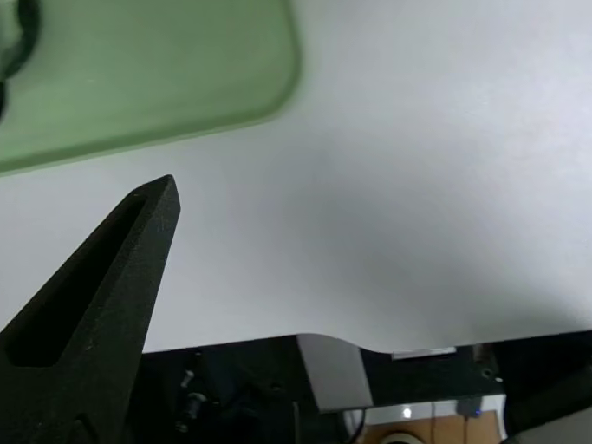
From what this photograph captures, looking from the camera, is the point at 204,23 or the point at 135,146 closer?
the point at 204,23

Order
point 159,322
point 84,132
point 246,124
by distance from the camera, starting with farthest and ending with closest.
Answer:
point 159,322 → point 84,132 → point 246,124

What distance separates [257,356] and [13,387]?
463 mm

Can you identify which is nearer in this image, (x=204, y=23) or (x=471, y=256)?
(x=204, y=23)

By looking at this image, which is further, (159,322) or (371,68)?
(159,322)

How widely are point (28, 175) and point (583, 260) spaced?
0.338 meters

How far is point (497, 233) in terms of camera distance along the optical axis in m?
0.317

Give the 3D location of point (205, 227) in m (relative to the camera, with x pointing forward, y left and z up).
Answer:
(0.350, 0.054, -0.003)

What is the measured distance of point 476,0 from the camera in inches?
10.68

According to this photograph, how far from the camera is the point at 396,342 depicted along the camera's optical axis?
35.8 cm

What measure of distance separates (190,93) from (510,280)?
0.215 metres

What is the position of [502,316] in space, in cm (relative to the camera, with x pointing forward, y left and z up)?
(33.7, -12.7, -5.8)

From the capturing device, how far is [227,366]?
53.2 centimetres

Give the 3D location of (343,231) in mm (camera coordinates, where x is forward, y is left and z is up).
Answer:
(335, -29, -6)

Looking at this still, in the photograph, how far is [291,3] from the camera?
0.288 metres

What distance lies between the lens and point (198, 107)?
0.318 metres

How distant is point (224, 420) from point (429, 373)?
0.204 meters

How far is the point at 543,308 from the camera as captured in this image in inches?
12.98

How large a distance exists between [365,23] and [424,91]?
0.046m

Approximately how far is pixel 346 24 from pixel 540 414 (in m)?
0.259

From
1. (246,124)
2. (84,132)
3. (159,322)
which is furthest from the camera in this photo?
(159,322)

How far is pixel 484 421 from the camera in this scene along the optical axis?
1.330m

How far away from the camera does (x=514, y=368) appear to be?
0.358 meters
